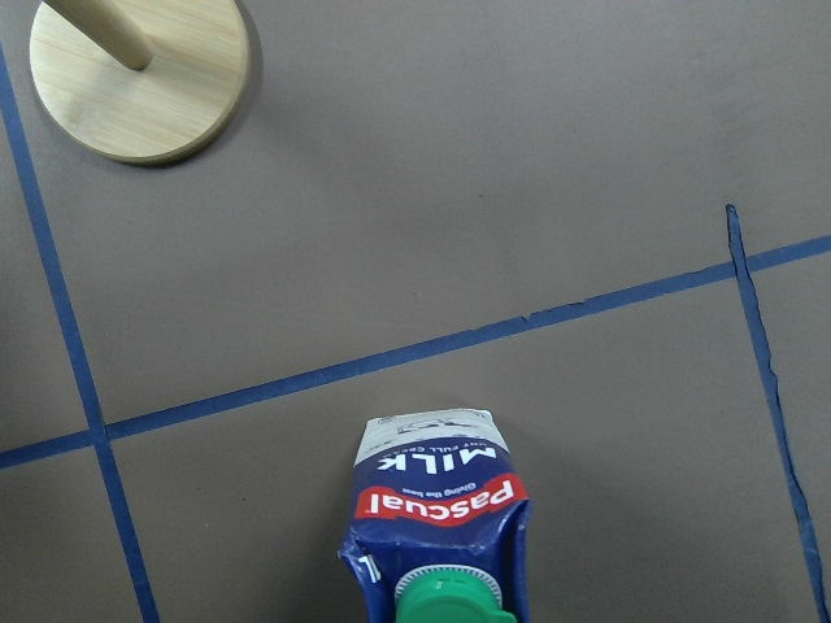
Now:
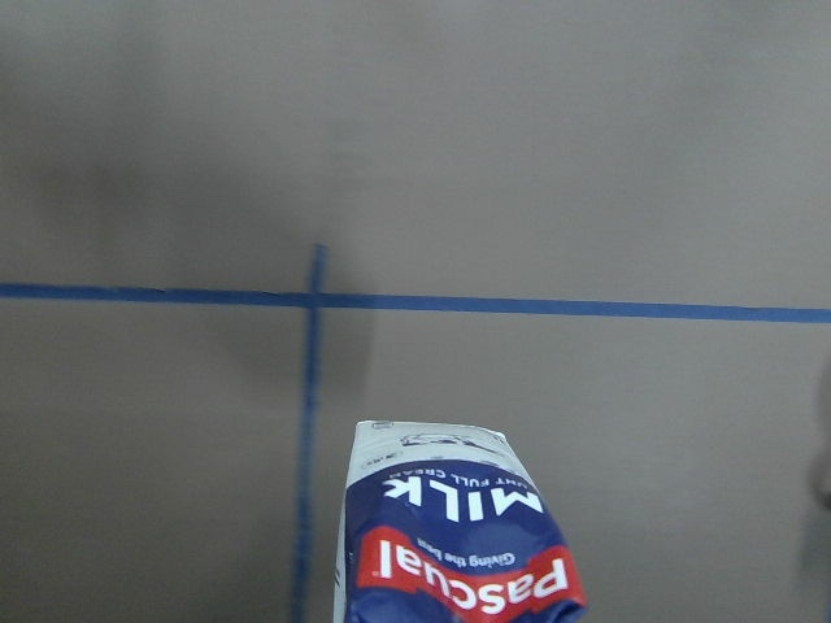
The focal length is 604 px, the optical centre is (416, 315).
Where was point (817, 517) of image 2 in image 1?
out of view
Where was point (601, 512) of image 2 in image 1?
out of view
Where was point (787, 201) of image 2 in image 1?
out of view
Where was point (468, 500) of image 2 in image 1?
moved
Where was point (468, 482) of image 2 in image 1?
moved
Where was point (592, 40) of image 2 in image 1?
out of view
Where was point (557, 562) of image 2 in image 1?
moved
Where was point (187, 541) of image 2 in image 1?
[629, 578]
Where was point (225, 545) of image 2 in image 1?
[671, 571]
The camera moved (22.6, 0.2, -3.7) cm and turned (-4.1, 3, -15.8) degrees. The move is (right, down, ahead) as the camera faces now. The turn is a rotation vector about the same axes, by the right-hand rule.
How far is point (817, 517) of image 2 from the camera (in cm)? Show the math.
In image 1: out of view, so can't triangulate
Estimated depth ≈ 44.3 cm
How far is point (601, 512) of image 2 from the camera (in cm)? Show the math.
In image 1: out of view, so can't triangulate
Estimated depth ≈ 43.5 cm
